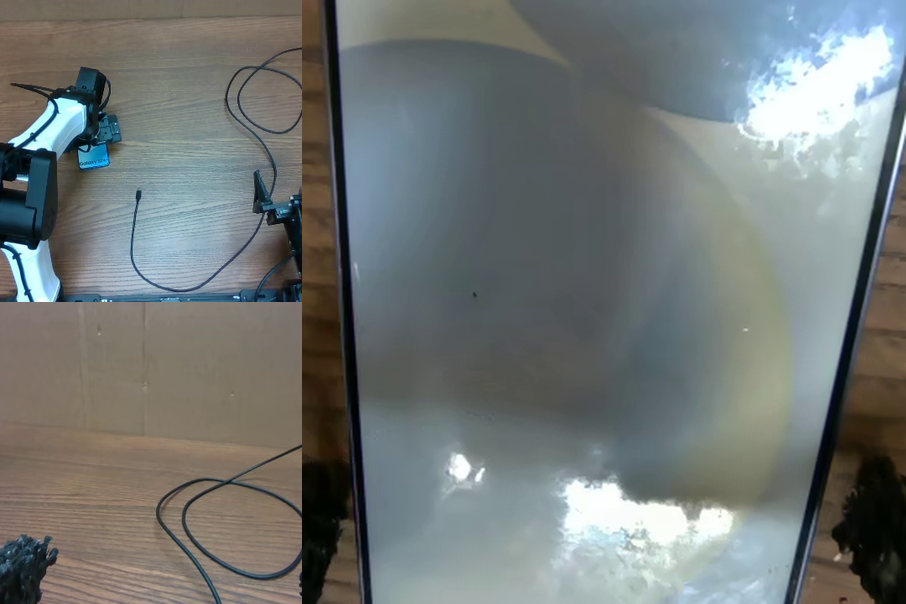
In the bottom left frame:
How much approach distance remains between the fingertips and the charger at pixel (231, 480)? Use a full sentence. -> Moving straight along its axis, the tool tip reaches the level of the charger at pixel (231, 480) after 0.34 m.
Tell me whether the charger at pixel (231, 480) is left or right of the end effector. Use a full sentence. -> With respect to the fingers, the charger at pixel (231, 480) is located on the right.
